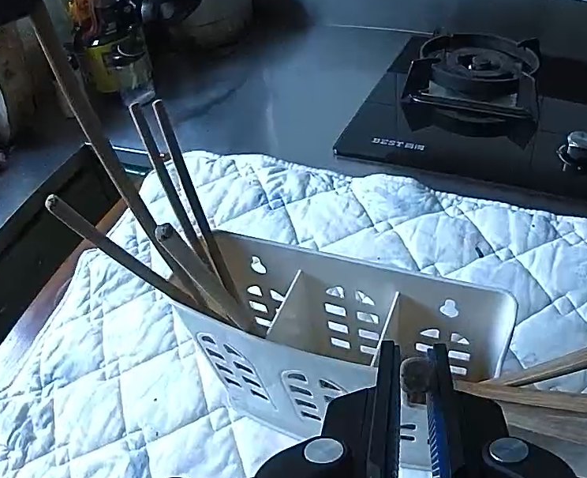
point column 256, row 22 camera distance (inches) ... 40.7
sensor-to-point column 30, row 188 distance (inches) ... 28.0
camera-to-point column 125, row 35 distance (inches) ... 31.0
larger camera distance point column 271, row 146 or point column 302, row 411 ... point column 271, row 146
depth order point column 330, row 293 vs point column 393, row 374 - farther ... point column 330, row 293
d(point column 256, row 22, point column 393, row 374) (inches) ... 42.1
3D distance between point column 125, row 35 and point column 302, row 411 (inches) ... 29.3
